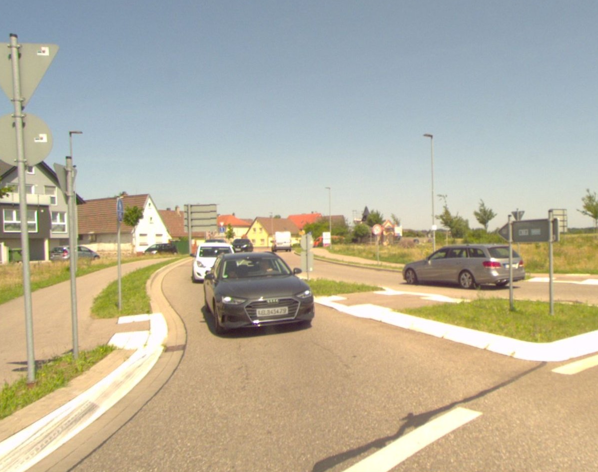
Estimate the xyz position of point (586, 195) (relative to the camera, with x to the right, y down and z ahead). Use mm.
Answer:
(31305, -4497, 44250)

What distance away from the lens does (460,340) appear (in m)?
6.48

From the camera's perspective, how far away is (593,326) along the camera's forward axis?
6.53 meters

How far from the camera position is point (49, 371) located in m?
6.93

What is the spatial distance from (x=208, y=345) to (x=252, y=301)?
1.12 metres

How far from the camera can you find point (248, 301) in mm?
8248

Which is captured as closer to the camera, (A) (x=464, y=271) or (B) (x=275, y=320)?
(B) (x=275, y=320)

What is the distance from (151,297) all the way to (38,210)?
41.8 meters

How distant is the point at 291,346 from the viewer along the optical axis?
25.7ft

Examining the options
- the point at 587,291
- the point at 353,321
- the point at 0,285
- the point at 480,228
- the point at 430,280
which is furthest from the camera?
the point at 480,228

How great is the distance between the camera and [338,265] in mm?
31186

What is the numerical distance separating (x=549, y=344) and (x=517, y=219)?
1279cm

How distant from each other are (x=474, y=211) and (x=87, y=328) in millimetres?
59704

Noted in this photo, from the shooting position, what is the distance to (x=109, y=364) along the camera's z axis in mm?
7043

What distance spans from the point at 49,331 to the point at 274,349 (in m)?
5.87

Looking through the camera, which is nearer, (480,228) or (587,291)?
(587,291)

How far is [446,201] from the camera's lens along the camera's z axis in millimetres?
45215

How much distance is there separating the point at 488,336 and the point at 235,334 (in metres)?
4.22

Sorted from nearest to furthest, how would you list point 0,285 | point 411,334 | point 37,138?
point 37,138
point 411,334
point 0,285

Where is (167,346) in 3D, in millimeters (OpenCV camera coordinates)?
(-2260, 2020, 8919)

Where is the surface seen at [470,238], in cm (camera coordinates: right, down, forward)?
(2280, 29, 5657)

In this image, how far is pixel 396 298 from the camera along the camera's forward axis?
12891 millimetres

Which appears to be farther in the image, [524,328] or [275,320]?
[275,320]
